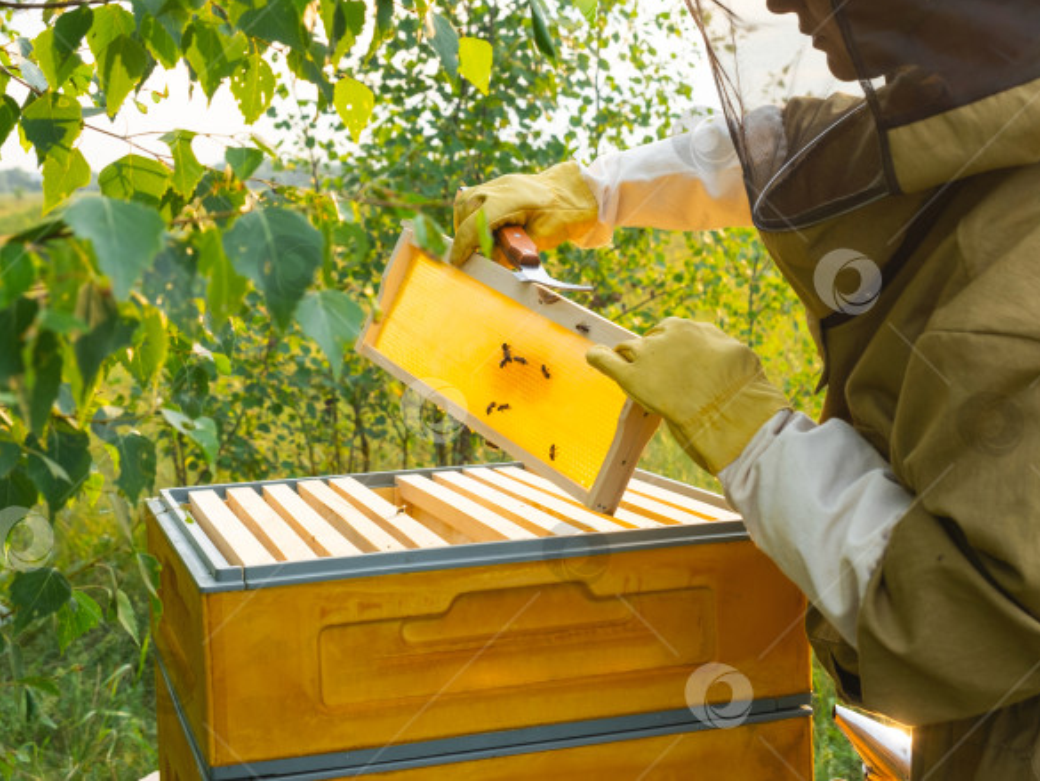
### Report the depth value at the yellow glove seen at x=696, y=386. (Unit: m) Digits only.
1.38

